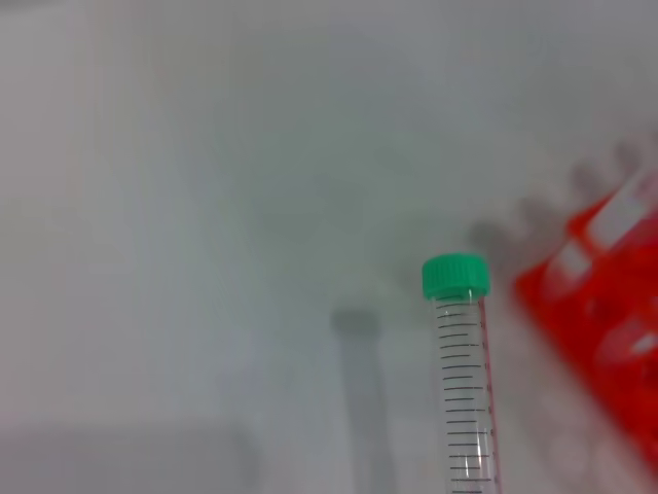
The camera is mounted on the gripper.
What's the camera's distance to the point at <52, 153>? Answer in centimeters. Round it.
about 30 cm

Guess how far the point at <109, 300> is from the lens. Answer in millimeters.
about 264 mm

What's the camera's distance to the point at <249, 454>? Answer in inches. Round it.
about 10 in

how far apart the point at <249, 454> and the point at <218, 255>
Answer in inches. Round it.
about 4 in

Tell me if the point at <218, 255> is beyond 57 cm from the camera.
no

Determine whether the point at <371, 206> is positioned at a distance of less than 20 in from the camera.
yes

